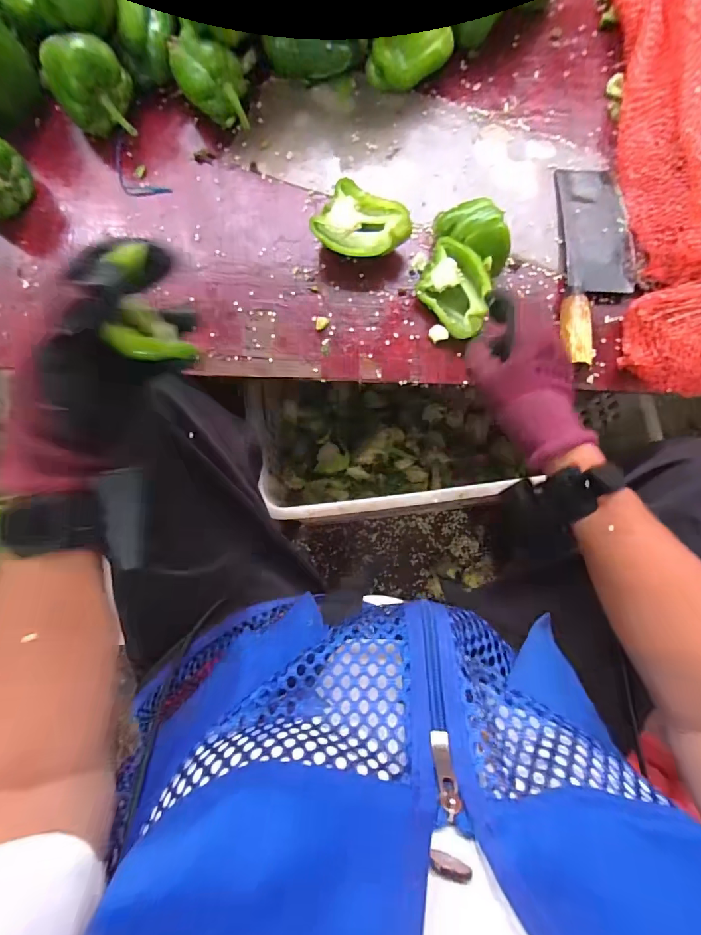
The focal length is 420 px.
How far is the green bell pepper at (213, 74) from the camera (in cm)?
51.0
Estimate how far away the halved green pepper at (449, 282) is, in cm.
46.6
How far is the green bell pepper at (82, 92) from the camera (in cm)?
50.7
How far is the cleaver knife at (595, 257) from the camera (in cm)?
47.7
